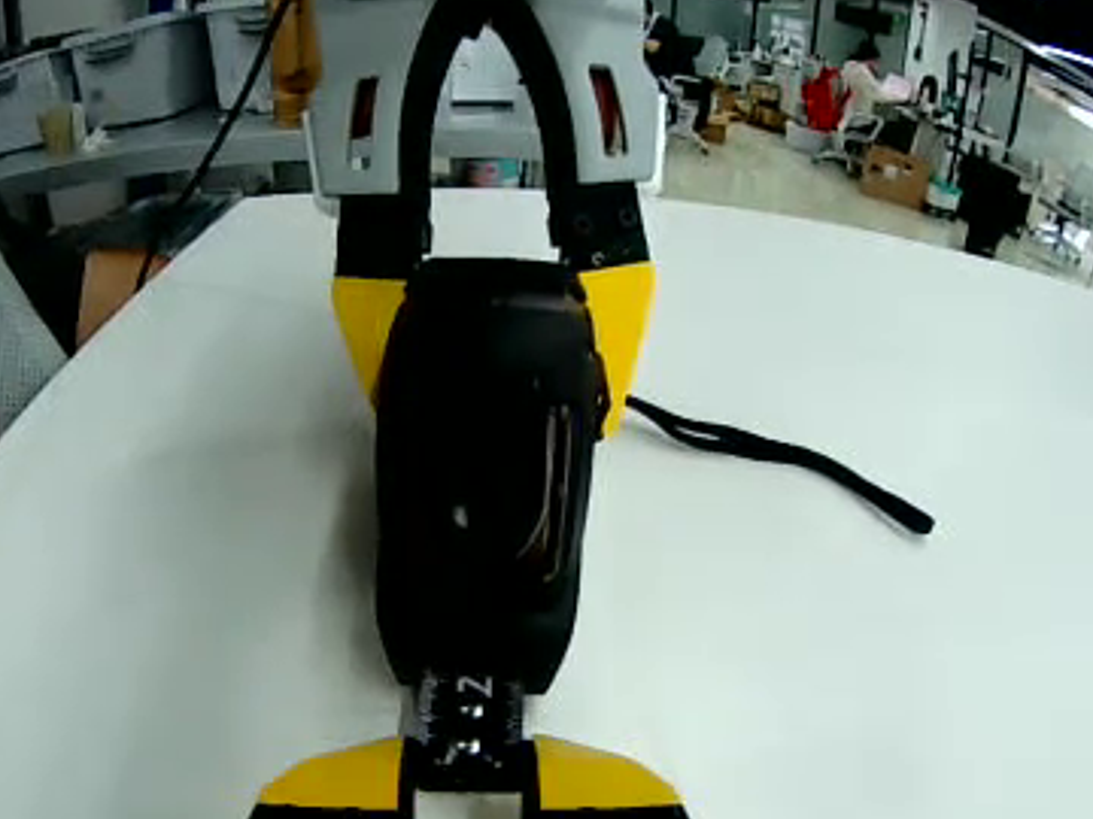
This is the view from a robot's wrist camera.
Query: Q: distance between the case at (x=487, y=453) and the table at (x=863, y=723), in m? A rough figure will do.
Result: about 0.12 meters
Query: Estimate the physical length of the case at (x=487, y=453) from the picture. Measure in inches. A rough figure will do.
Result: about 4 inches
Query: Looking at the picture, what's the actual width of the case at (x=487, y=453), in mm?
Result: about 41 millimeters
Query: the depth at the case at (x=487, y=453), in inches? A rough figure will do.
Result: about 5 inches
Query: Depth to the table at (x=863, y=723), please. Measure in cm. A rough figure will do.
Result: about 13 centimeters
